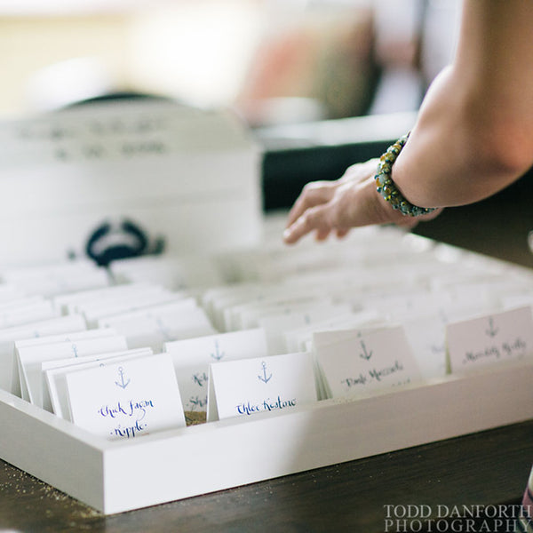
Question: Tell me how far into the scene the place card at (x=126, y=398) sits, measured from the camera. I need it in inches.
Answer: Its depth is about 45.2 inches.

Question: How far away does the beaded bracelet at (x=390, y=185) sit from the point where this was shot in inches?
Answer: 45.8 inches or so.

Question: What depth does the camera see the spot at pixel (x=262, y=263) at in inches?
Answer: Roughly 62.7 inches from the viewpoint.

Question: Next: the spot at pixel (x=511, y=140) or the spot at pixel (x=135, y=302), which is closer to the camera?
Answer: Pretty sure it's the spot at pixel (x=511, y=140).

